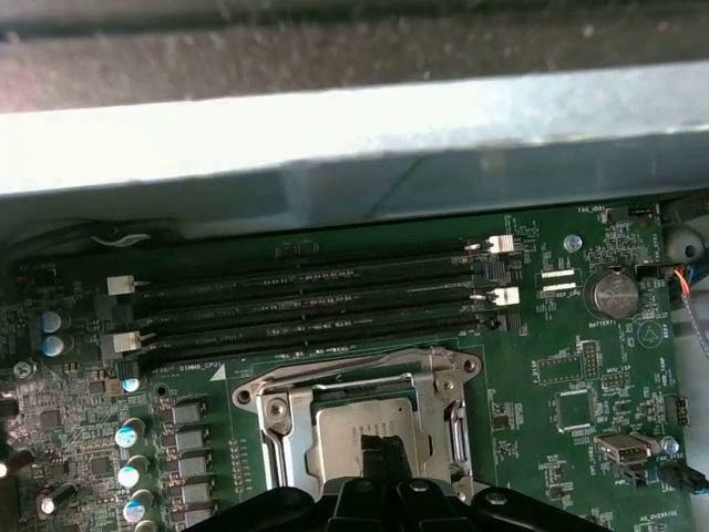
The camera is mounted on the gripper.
**Work out whether the surface at (104, 173) or the surface at (699, 305) is the more distant one.**
The surface at (699, 305)

**How far is the surface at (334, 317) from the surface at (104, 173)? A rough figure will do. Write numbers in words.**
One hundred forty-nine millimetres

**What is the depth value of the surface at (255, 229)? A rough figure will do. Write numbers in words.**
One hundred seventy-seven millimetres

**Estimate how far the surface at (699, 305) lies from the surface at (92, 331) in the physical scene. A rough figure will do. Write numbers in words.**
Two hundred seventy-eight millimetres

**dist the surface at (372, 256) to the surface at (255, 229)? A rough figure will do. Write numbers in words.**
Forty-nine millimetres

**Distance of the surface at (372, 256) from camera < 400 millimetres? (Y/N)**
Y

**Find the depth of the surface at (92, 331). A rough figure will do. Write numbers in words.**
One hundred seventy-one millimetres

**depth of the surface at (334, 317)
A rough figure will do. Write numbers in words.**
One hundred seventy-seven millimetres

